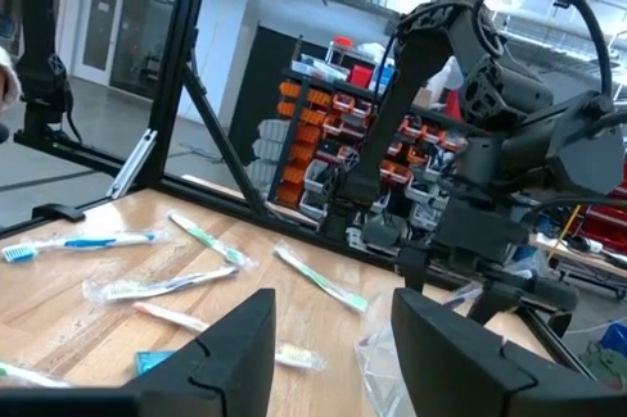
- Say how far the tool tip is from the toothbrush at (22, 252).
- 0.432 m
